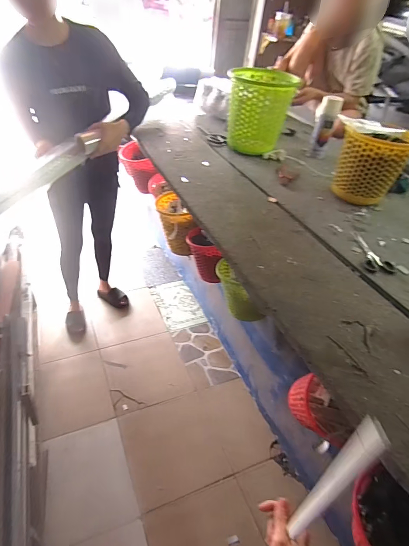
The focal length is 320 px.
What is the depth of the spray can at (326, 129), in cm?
119.0
